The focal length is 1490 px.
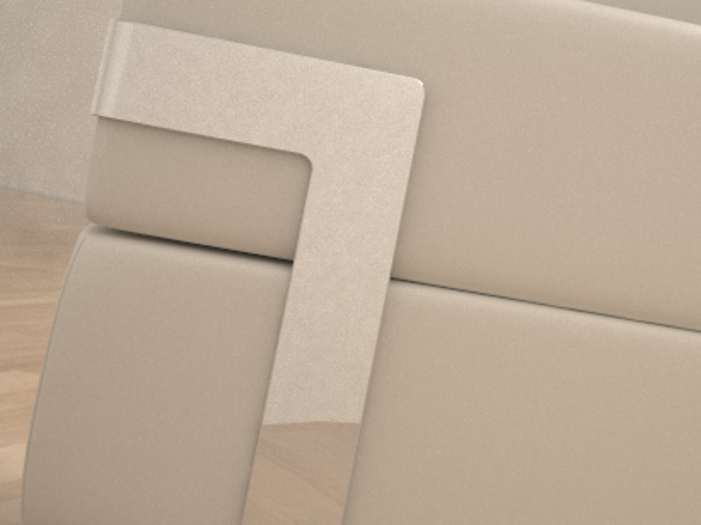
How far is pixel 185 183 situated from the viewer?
3.13 ft

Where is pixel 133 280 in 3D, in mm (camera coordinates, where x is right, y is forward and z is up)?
(-132, 957, -9)

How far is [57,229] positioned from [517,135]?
4.06 meters

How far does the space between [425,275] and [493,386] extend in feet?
0.27

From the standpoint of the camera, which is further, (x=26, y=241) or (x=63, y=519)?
(x=26, y=241)

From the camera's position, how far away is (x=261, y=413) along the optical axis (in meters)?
0.97

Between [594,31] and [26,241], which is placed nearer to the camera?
[594,31]

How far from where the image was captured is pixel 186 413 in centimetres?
97

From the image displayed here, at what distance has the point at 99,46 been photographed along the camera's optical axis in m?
6.14

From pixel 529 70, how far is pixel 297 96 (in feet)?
0.49

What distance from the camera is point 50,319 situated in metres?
3.05

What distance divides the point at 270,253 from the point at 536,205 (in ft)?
0.56

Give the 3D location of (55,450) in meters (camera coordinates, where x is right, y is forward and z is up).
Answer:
(-0.18, 0.96, -0.11)

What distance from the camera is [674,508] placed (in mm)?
989

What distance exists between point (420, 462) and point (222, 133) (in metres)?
0.24

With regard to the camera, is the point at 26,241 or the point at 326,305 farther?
the point at 26,241

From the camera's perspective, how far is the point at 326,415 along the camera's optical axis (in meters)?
0.97

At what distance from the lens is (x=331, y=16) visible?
95 cm

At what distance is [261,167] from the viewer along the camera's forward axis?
955 mm

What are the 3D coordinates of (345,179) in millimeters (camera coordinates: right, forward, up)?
(-3, 952, 53)

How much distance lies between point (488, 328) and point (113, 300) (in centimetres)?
23
